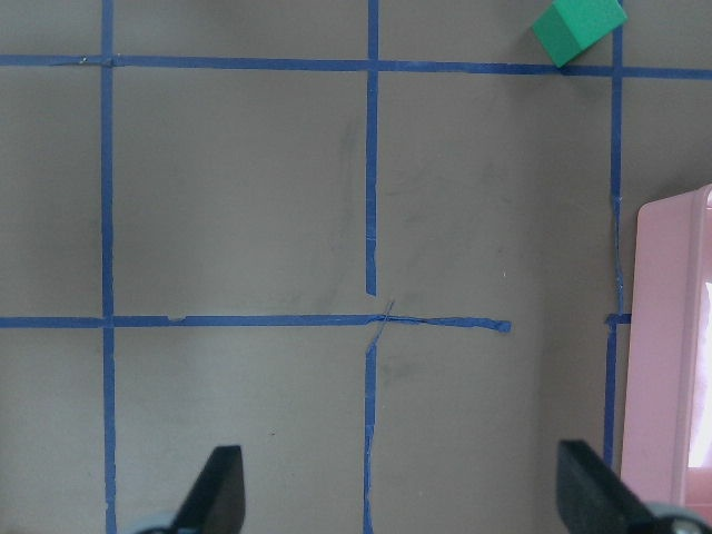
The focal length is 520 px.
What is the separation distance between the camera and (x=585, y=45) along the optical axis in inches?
17.11

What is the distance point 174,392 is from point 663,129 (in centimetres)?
52.3

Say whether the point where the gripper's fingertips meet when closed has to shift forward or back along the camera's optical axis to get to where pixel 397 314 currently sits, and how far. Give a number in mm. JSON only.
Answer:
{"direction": "forward", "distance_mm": 326}

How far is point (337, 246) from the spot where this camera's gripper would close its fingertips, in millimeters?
330

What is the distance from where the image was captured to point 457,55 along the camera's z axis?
1.562ft

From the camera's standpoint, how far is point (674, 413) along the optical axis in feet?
1.38

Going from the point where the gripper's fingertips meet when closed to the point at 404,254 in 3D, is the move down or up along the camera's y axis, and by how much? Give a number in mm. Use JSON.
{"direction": "up", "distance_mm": 71}

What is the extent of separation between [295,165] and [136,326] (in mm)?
208

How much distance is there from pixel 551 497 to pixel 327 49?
477 millimetres

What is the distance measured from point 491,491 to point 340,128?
1.229 feet

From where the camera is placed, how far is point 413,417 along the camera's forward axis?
492 millimetres

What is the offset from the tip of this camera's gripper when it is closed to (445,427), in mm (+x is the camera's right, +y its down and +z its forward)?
(72, 94, 334)

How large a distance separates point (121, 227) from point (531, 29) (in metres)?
0.42

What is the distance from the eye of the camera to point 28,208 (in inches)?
18.22

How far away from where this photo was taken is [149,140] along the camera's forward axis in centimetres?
46.5

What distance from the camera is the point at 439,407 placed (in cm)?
49.3

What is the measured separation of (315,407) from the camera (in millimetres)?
487

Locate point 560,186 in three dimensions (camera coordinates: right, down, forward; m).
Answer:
(0.191, -0.078, 0.488)

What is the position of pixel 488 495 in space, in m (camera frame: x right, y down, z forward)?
(0.127, 0.220, 0.501)

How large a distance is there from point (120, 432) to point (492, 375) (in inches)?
13.86

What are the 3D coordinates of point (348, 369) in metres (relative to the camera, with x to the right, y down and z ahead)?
(-0.008, 0.095, 0.487)

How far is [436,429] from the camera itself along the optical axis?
19.46 inches
